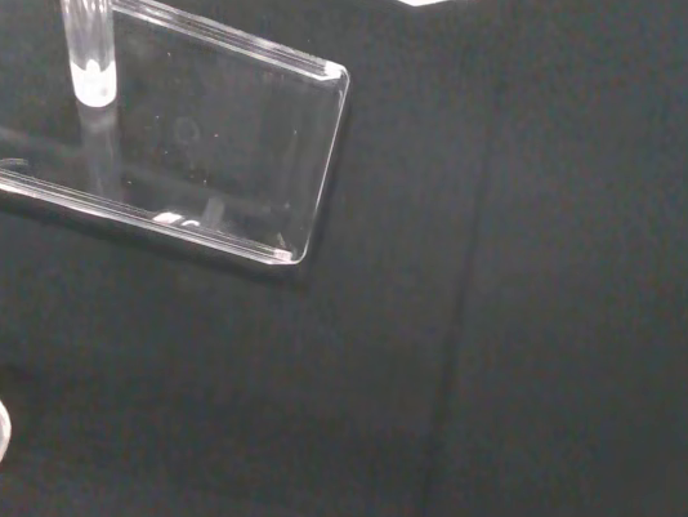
### Depth of the spot at (41, 201) from the viewer (cm)?
31

### Given the spot at (174, 361) and the spot at (588, 321), return the one closer to the camera.
spot at (174, 361)

### Estimate the true distance between the spot at (308, 450) and the spot at (354, 116). Give it in cm.
15

### does the spot at (540, 70) sit closer to the lens than the spot at (308, 450) does
True or false?
False.

### Give me the depth of the spot at (354, 116). Give it in cm.
35

### How far off is the spot at (290, 369) from whoever took this picture (cm)?
31

